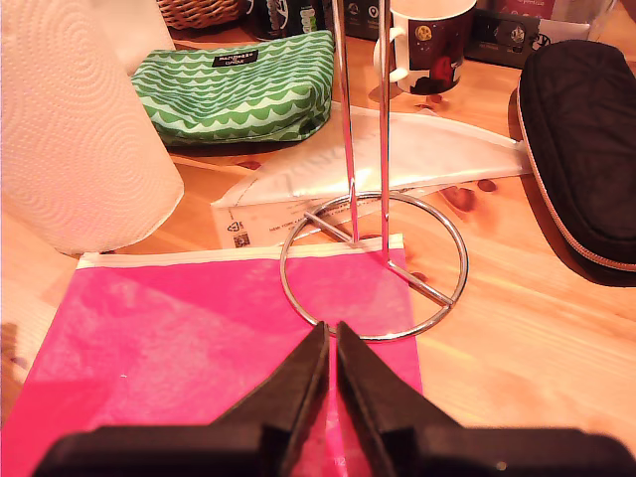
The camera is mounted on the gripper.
Operator: Depth of the spot at pixel (200, 118) from the viewer?
Robot: 420mm
Operator: what depth is the spot at pixel (421, 368) at
Robot: 276mm
Operator: Find the depth of the spot at pixel (9, 238).
Robot: 395mm
Operator: Tell me how far into the scene the spot at pixel (545, 190) sits, measured from the camera.
Robot: 324mm
